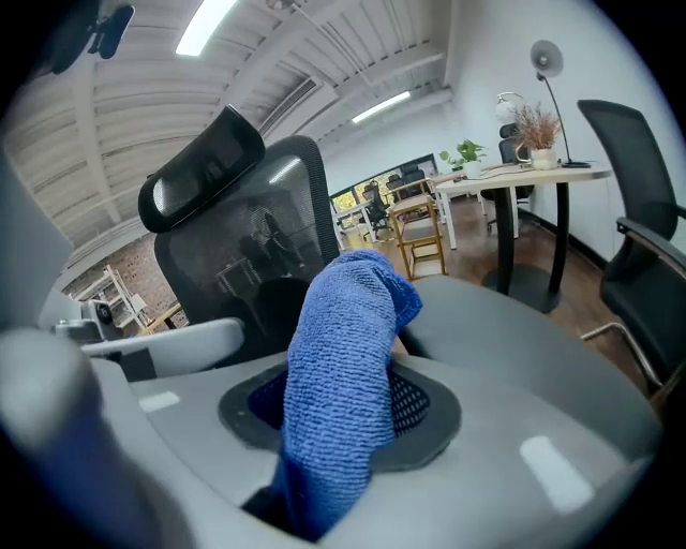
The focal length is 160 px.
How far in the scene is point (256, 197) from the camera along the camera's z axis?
0.294m

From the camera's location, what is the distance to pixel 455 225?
2098 millimetres

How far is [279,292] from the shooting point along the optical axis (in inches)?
12.77

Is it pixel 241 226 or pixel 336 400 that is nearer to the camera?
pixel 336 400

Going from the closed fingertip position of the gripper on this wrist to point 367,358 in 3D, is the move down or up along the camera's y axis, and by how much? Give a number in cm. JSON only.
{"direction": "up", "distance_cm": 1.8}

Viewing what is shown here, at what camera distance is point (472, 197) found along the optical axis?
10.203 feet

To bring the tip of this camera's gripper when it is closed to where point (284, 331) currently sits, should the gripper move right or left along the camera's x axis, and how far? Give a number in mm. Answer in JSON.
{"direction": "left", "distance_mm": 115}

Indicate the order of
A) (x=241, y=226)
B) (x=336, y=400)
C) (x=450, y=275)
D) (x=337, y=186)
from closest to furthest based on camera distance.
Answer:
(x=336, y=400) → (x=241, y=226) → (x=450, y=275) → (x=337, y=186)

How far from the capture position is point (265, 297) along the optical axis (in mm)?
327

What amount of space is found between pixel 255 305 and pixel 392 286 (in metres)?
0.328

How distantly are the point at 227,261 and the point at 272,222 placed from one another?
0.137 meters

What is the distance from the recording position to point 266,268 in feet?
1.040

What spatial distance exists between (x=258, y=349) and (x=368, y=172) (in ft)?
16.291

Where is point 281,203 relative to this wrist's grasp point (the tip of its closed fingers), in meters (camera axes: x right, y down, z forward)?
(-0.106, -0.186, 0.189)

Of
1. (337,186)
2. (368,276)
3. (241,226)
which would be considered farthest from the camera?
(337,186)

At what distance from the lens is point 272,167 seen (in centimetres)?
28.2

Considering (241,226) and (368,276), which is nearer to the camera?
(368,276)

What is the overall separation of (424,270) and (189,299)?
1.553m

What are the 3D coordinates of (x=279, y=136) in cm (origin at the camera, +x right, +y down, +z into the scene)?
(-115.0, -259.0, 248.9)

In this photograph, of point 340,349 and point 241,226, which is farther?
point 241,226

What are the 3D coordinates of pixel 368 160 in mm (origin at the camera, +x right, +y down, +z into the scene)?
(819, -3089, 3972)

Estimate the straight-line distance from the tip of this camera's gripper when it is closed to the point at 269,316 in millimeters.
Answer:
275

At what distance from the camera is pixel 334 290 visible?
81 mm

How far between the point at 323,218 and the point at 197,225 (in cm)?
30.7

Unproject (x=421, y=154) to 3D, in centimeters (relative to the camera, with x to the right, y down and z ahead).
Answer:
(213.2, -298.3, 337.1)

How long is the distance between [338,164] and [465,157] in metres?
4.573

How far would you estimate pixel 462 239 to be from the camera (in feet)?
5.406
